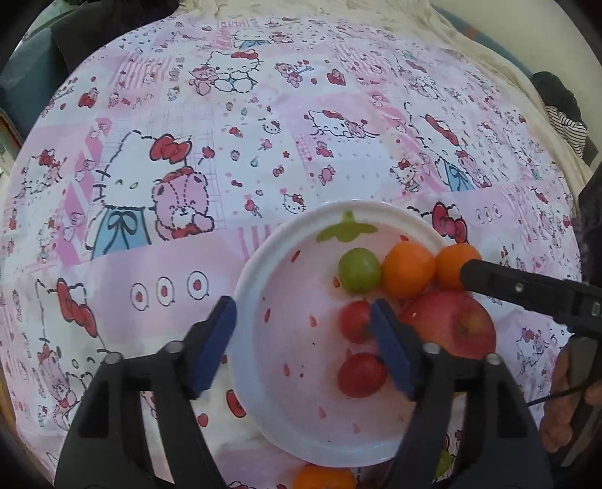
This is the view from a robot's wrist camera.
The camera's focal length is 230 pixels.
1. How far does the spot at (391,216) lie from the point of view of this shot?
~17.6 centimetres
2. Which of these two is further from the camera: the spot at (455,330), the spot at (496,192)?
the spot at (496,192)
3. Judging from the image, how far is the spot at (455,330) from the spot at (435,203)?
~12.8 centimetres
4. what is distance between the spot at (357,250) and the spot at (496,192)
~23.6 centimetres
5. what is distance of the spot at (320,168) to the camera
~18.5 centimetres
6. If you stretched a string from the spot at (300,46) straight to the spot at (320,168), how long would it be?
~27.5 centimetres
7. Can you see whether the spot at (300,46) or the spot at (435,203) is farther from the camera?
the spot at (300,46)
